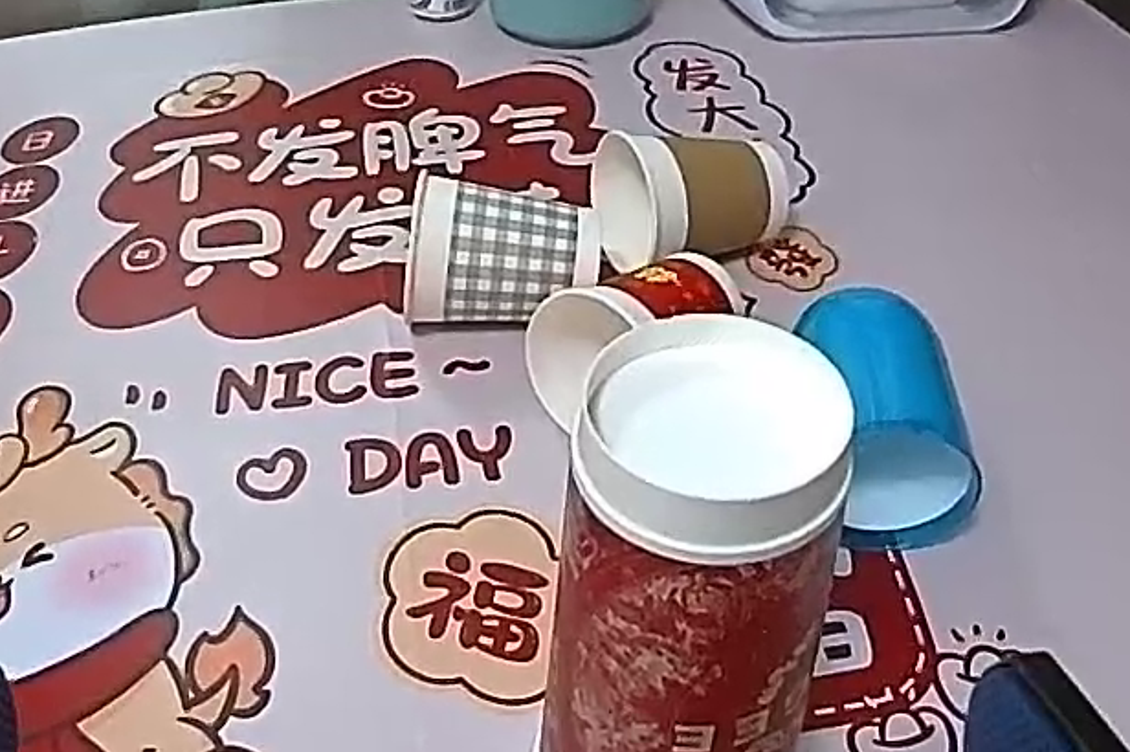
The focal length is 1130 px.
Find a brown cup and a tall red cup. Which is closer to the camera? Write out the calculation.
Brown cup: pixel (697, 197), depth ≈ 54.4 cm
Tall red cup: pixel (697, 597), depth ≈ 24.6 cm
Comparison: 24.6 < 54.4
Closer: tall red cup
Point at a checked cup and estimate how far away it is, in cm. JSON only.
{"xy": [499, 252], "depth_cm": 51.2}
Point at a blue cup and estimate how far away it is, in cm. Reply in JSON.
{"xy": [890, 413], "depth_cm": 40.2}
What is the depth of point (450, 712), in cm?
38.5
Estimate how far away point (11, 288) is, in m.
0.597
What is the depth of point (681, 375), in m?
0.262
